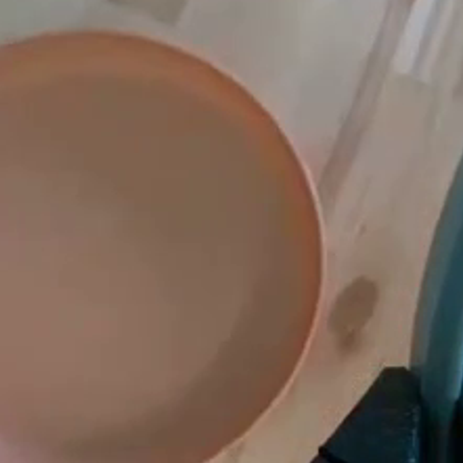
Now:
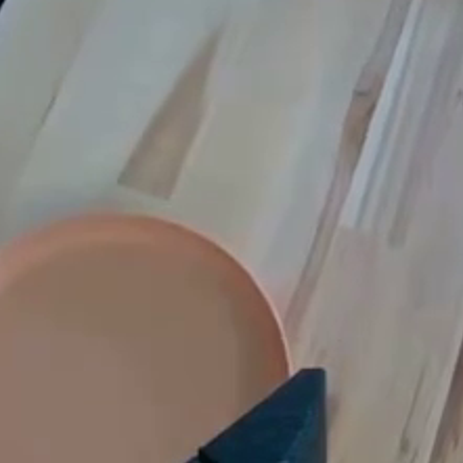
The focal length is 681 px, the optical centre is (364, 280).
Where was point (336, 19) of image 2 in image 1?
out of view
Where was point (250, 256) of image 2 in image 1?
[277, 103]
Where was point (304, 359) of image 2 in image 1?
[341, 235]
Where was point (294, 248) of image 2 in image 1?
[333, 95]
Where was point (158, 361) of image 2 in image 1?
[158, 228]
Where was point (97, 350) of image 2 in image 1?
[83, 210]
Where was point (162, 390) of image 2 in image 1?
[163, 264]
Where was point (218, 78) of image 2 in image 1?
out of view
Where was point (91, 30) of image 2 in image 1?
out of view
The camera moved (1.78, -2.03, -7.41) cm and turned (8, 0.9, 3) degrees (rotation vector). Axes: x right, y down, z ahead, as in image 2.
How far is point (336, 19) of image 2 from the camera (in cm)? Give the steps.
In image 1: out of view, so can't triangulate
Depth ≈ 42.2 cm
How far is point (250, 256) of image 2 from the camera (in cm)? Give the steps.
In image 1: (277, 103)
Lens distortion: small
Corrected for the turn = (277, 103) rotated by (-8, -0.9, -3) degrees = (262, 206)
Parallax in y = 206 - 256 = -50 px
Pixels from centre = 206 - 280 = -74 px
Depth = (focal length · move down - pixels from centre · move ahead) / parallax = (681 · (-2.03) - (-74) · (-7.41)) / (-50) = (-1382.43 - 548.34) / (-50) = -1930.77 / (-50) = 38.6 cm
